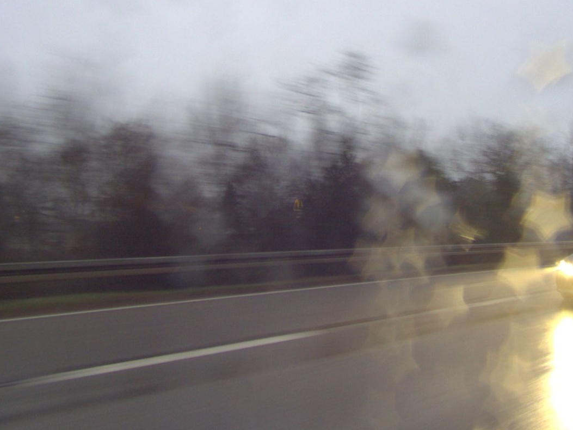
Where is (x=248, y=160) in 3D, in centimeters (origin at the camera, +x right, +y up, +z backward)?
(-108, 150, -1556)

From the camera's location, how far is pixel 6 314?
818 cm

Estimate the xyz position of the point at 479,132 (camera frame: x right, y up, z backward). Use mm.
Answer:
(9465, 3877, -26194)

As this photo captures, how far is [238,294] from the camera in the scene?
1026cm

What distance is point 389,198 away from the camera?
20612mm

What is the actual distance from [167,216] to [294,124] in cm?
683

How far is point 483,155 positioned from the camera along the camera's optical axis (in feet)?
82.8

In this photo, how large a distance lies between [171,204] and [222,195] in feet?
6.26

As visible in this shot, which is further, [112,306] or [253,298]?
[253,298]

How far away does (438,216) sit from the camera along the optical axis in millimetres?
20545

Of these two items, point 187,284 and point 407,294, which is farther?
point 187,284

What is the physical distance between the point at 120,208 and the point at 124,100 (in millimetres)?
2762

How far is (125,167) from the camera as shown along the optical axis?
1376cm

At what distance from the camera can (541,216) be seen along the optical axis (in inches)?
965

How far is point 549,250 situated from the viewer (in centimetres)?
2368

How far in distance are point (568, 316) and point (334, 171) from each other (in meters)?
8.85

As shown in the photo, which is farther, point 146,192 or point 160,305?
point 146,192

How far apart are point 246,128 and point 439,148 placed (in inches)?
416

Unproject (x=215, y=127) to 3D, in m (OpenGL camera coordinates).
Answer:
(-2.23, 2.67, -17.13)

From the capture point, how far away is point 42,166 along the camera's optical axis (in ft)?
40.2

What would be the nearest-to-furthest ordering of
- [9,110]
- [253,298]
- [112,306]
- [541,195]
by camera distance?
1. [112,306]
2. [253,298]
3. [9,110]
4. [541,195]

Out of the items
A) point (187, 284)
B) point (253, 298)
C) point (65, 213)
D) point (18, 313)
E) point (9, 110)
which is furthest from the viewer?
point (9, 110)

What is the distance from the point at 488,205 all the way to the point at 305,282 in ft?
41.1
